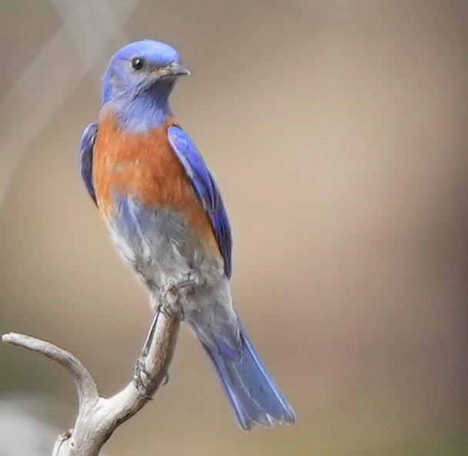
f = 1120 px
- Quick one: depth of the bird (cm)? Tell me briefly.
- Somewhere near 44.0 cm.
- Find the distance between point (60, 387) and the camera. Use cm. Tell me briefly.
- Around 47.7 cm.
- At what distance from the camera does point (423, 229) appear (cm)? Tell me briefly.
- Depth: 48.4 cm.
- what depth is point (326, 241) at
Use cm. Tell me briefly.
- Approximately 48.3 cm.
- Tell me if point (352, 274) is beyond 24 cm from the camera.
- Yes
